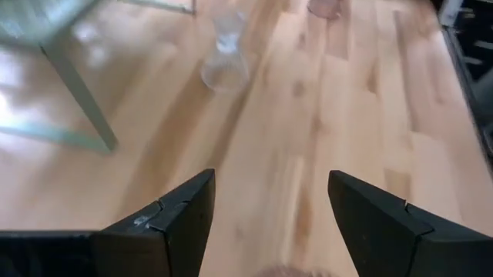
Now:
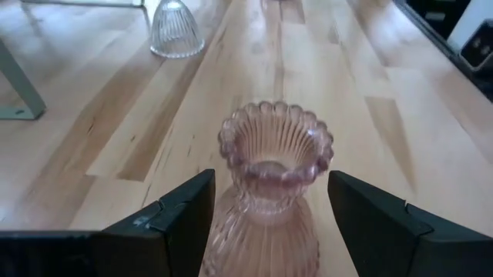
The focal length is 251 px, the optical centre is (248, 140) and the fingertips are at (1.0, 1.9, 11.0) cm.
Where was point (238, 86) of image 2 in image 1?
[277, 138]
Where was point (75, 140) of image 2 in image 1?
[142, 179]
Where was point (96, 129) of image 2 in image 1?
[158, 168]
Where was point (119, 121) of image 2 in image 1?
[176, 163]
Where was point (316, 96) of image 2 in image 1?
[343, 159]
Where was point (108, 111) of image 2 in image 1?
[167, 150]
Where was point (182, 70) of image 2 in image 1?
[229, 109]
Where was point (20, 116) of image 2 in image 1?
[97, 147]
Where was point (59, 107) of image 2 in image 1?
[128, 140]
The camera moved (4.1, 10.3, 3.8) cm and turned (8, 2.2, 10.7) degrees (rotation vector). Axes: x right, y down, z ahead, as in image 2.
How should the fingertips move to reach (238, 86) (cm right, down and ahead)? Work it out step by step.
In image 1: (277, 138)
Lens distortion: small
With the camera's turn undone = (277, 138) rotated by (-8, -2.2, -10.7) degrees = (270, 168)
Disparity in y = 168 - 86 = 82 px
Pixels from centre = 168 - 140 = 28 px
Depth = (focal length * move down - pixels from centre * move ahead) / disparity = (251 * 10.3 - 28 * 3.8) / 82 = (2585.3 - 106.4) / 82 = 2478.9 / 82 = 30.2 cm
Right of the camera = (x - centre x) * depth / focal length = (238 - 248) * 30.2 / 251 = -1.2 cm
Down from the camera = (y - centre y) * depth / focal length = (86 - 140) * 30.2 / 251 = -6.5 cm
From the fingertips = (right, down, depth) - fingertips = (-1.2, -6.5, 30.2) - (1.0, 1.9, 11.0) = (-2.2, -8.4, 19.2) cm
Between the fingers? no
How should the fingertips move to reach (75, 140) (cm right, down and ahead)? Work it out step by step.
In image 1: (142, 179)
Lens distortion: small
With the camera's turn undone = (142, 179) rotated by (-8, -2.2, -10.7) degrees = (139, 238)
Disparity in y = 238 - 140 = 98 px
Pixels from centre = 238 - 140 = 98 px
Depth = (focal length * move down - pixels from centre * move ahead) / disparity = (251 * 10.3 - 98 * 3.8) / 98 = (2585.3 - 372.4) / 98 = 2212.9 / 98 = 22.6 cm
Right of the camera ~ -15.8 cm
Down from the camera ~ -0.1 cm
From the fingertips = (right, down, depth) - fingertips = (-15.8, -0.1, 22.6) - (1.0, 1.9, 11.0) = (-16.8, -2.0, 11.6) cm
Between the fingers? no
